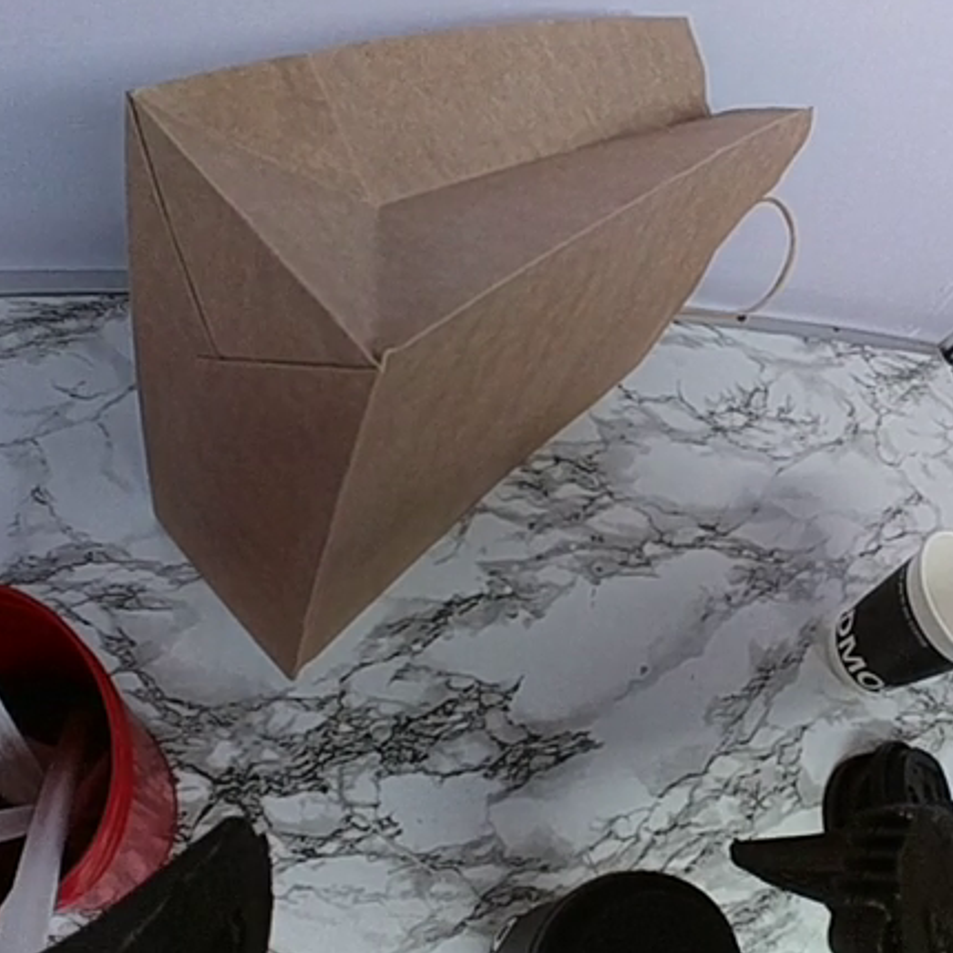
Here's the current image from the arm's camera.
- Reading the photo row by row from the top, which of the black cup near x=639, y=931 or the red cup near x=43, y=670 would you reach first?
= the red cup
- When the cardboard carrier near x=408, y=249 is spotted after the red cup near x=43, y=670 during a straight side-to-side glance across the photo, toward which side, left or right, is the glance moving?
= right
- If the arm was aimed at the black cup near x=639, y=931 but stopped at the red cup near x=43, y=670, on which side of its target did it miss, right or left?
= left
